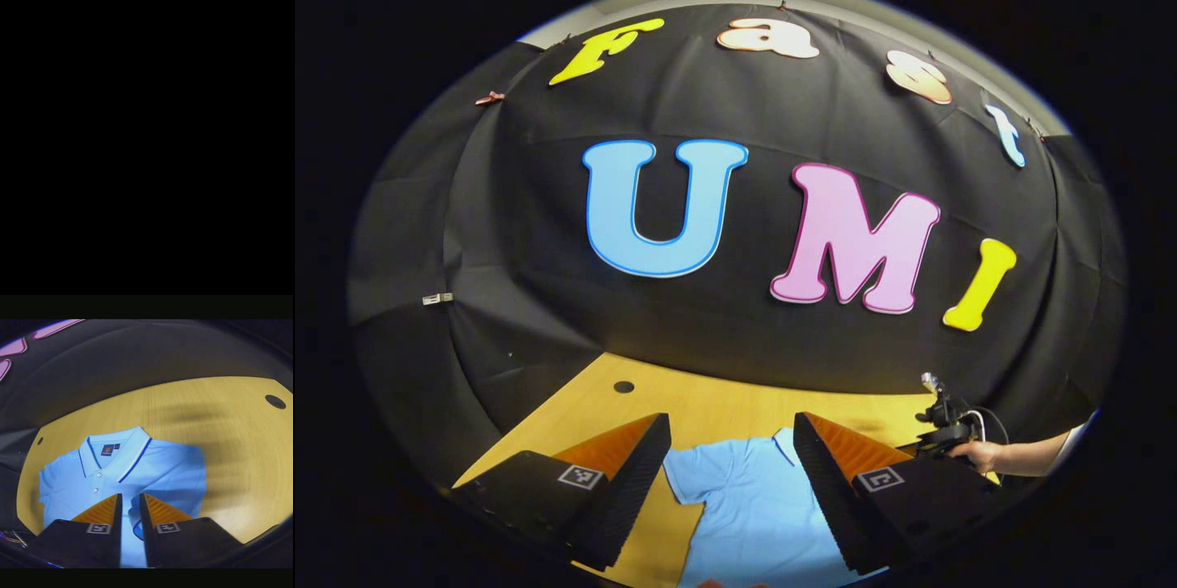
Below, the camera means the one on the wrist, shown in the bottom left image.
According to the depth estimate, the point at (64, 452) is 36.9 centimetres from the camera.
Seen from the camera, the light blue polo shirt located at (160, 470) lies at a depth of 21.5 centimetres.
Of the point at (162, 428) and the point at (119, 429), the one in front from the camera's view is the point at (162, 428).
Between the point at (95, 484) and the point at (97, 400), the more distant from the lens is the point at (97, 400).
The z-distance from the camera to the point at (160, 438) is 26.0 centimetres.
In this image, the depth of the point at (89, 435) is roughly 33.3 centimetres.
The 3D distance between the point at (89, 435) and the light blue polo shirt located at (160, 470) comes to 22.9 centimetres.
